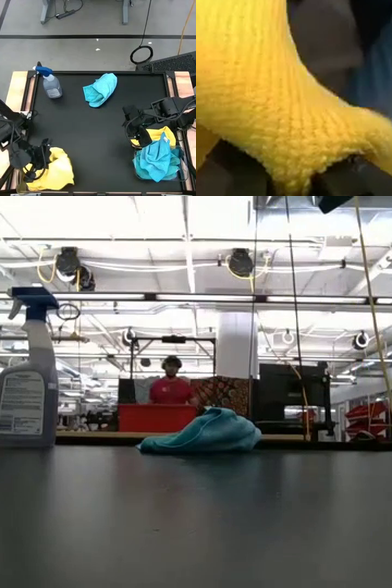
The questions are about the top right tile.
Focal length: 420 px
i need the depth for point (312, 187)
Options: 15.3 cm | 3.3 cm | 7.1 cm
7.1 cm
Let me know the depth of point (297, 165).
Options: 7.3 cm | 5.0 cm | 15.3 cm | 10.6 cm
7.3 cm
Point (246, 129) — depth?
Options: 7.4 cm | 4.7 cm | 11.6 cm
7.4 cm
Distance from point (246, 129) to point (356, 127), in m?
0.019 m
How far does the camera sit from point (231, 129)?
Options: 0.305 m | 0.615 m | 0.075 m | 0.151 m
0.075 m
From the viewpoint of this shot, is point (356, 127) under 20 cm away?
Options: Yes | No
Yes
